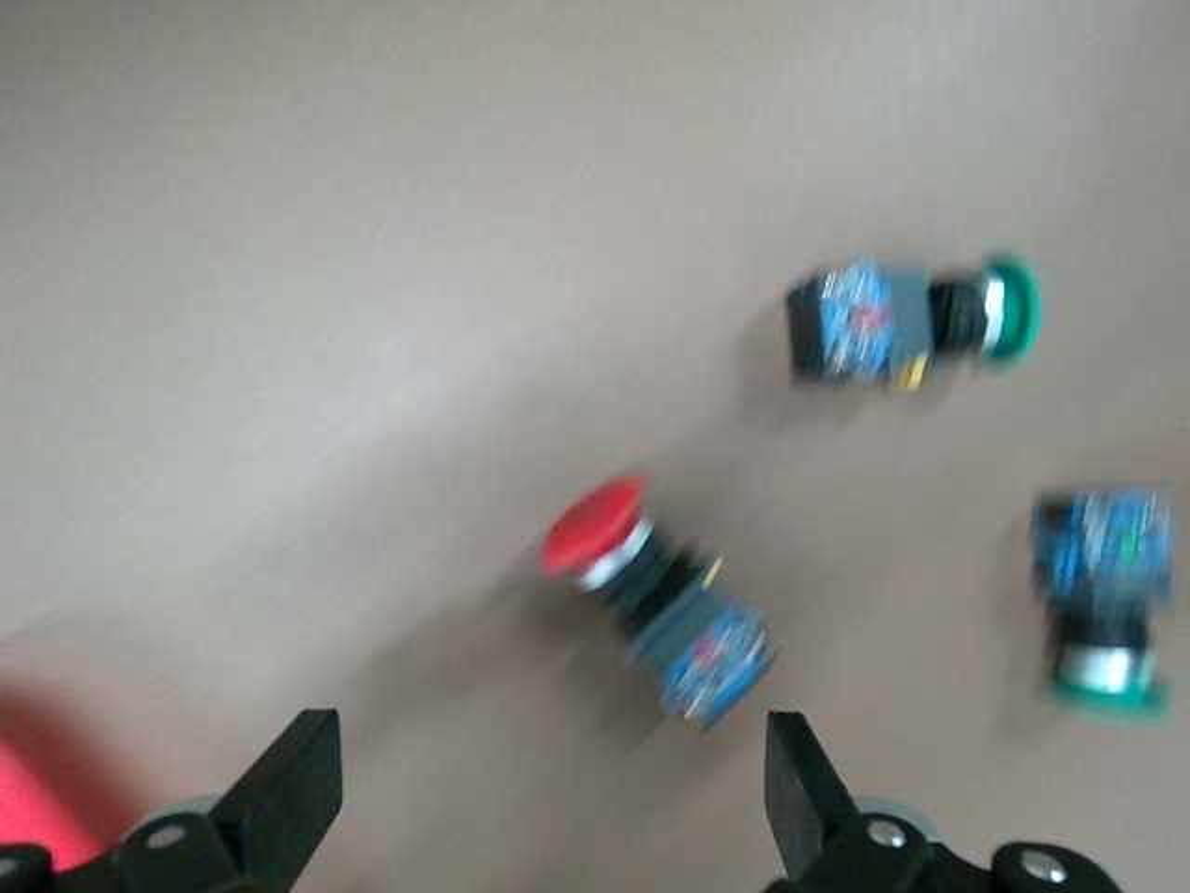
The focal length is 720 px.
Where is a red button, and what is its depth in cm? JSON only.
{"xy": [605, 516], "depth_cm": 23.3}
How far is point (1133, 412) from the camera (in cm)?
28.7
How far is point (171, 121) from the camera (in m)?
0.221
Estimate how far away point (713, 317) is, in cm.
25.4
